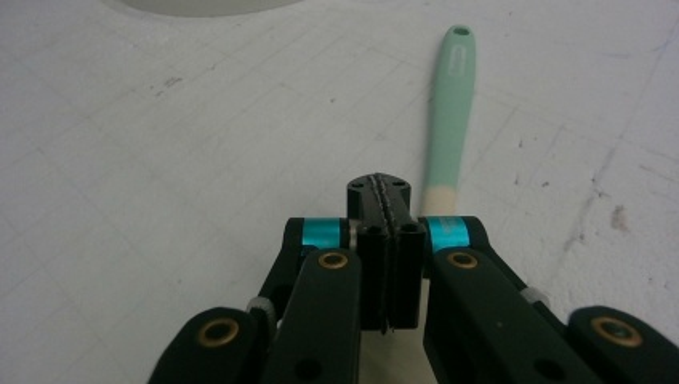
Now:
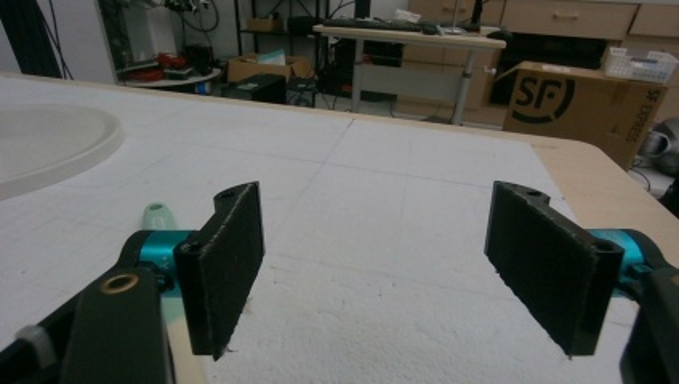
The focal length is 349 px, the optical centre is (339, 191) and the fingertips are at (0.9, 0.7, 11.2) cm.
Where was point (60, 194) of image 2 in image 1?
[336, 6]
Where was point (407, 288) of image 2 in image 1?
out of view
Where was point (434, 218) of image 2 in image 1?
out of view
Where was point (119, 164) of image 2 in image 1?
out of view
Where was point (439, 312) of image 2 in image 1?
out of view
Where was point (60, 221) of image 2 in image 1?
[348, 43]
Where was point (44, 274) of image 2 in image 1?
[353, 107]
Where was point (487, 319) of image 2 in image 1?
out of view
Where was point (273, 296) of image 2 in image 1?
[659, 217]
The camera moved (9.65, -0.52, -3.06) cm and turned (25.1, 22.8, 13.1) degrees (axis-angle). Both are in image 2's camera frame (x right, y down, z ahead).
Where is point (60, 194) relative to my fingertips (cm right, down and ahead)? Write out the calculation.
In image 1: (336, 6)
Lens distortion: small
Corrected for the turn = (336, 6) rotated by (-25.1, -22.8, -13.1) degrees = (172, 187)
Shift in x = 172 - 60 = 112 px
Pixels from centre = 172 - 339 = -167 px
Depth = (focal length × move right - pixels from centre × move ahead) / shift = (349 × 9.65 - (-167) × (-3.06)) / 112 = (3367.85 - 511.02) / 112 = 2856.83 / 112 = 25.5 cm
Right of the camera ≈ -20.7 cm
Down from the camera ≈ 0.2 cm
Offset = (right, down, depth) - fingertips = (-20.7, 0.2, 25.5) - (0.9, 0.7, 11.2) = (-21.6, -0.5, 14.3) cm
If I closed now, would that point be between the fingertips? no
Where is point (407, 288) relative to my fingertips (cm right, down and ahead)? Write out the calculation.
In image 1: out of view, so can't triangulate
Depth ≈ 18.5 cm
Right of the camera = (x - centre x) × depth / focal length = (407 - 339) × 18.5 / 349 = 3.6 cm
Down from the camera = (y - centre y) × depth / focal length = (288 - 191) × 18.5 / 349 = 5.1 cm
Offset = (right, down, depth) - fingertips = (3.6, 5.1, 18.5) - (0.9, 0.7, 11.2) = (2.7, 4.4, 7.3) cm
If I closed now, would that point be between the fingertips? no
